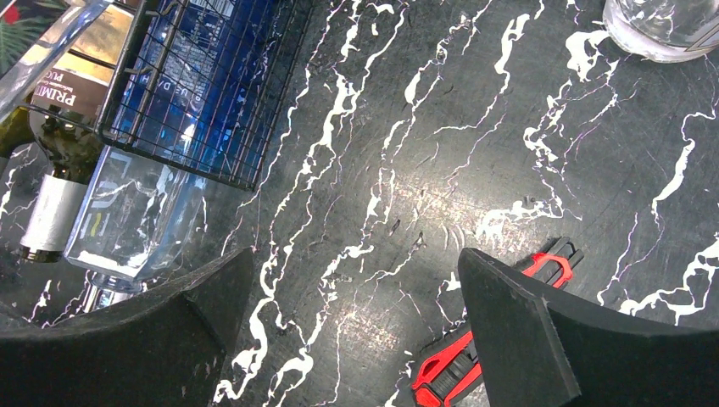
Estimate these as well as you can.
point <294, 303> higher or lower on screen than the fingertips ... lower
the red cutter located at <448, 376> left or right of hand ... right
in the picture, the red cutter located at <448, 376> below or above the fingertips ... below
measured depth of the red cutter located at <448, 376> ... 25.2 cm
